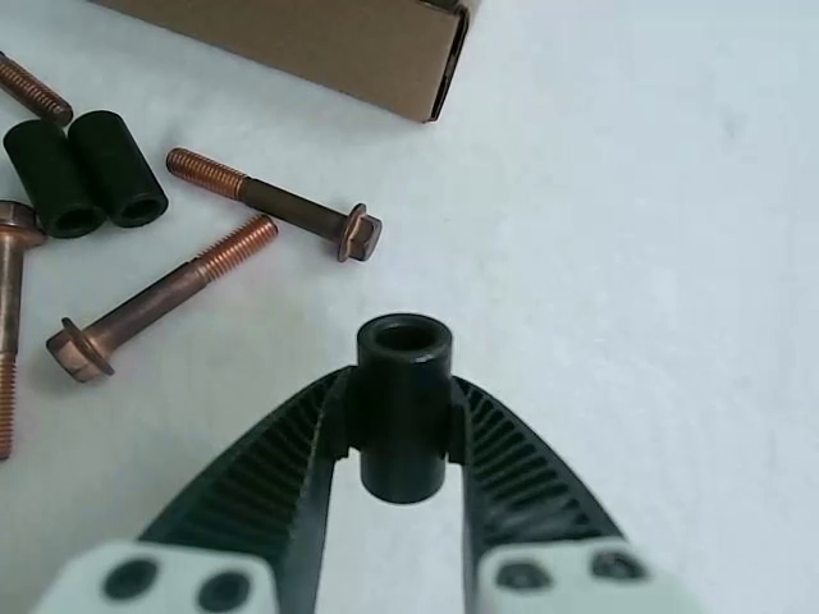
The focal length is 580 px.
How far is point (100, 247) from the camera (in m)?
0.187
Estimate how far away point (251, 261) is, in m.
0.193
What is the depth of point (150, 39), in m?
0.214
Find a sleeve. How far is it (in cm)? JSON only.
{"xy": [403, 384], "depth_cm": 11.8}
